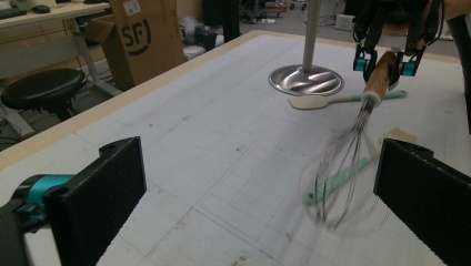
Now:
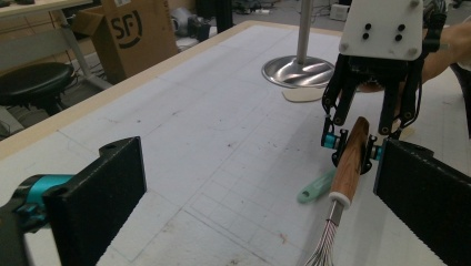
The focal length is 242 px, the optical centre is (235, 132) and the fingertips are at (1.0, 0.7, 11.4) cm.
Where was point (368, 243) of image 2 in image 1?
[370, 243]
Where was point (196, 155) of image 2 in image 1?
[205, 158]
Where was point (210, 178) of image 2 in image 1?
[219, 180]
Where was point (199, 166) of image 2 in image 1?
[209, 169]
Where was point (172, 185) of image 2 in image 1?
[183, 186]
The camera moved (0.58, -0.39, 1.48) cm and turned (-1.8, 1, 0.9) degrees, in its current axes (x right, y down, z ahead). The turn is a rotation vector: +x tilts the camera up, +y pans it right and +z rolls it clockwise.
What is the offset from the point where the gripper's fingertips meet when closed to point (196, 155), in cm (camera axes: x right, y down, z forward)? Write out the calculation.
Same point in image 1: (205, 158)
Lens distortion: small
With the camera's turn undone = (205, 158) rotated by (1.8, -1, -0.9) degrees = (201, 151)
Parallax in x = 201 - 196 = 5 px, too small to triangulate
Estimated depth ~ 30.7 cm
Right of the camera = (x - centre x) * depth / focal length = (196 - 235) * 30.7 / 242 = -4.9 cm
Down from the camera = (y - centre y) * depth / focal length = (155 - 132) * 30.7 / 242 = 2.9 cm
Offset = (right, down, depth) - fingertips = (-4.9, 2.9, 30.7) - (1.0, 0.7, 11.4) = (-5.9, 2.2, 19.3) cm
Between the fingers? no
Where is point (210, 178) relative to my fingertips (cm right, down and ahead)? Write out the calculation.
Same point in image 1: (219, 180)
Lens distortion: small
With the camera's turn undone = (219, 180) rotated by (1.8, -1, -0.9) degrees = (216, 172)
Parallax in x = 216 - 210 = 6 px, too small to triangulate
Estimated depth ~ 27.6 cm
Right of the camera = (x - centre x) * depth / focal length = (210 - 235) * 27.6 / 242 = -2.9 cm
Down from the camera = (y - centre y) * depth / focal length = (178 - 132) * 27.6 / 242 = 5.2 cm
Offset = (right, down, depth) - fingertips = (-2.9, 5.2, 27.6) - (1.0, 0.7, 11.4) = (-3.9, 4.5, 16.2) cm
Between the fingers? no
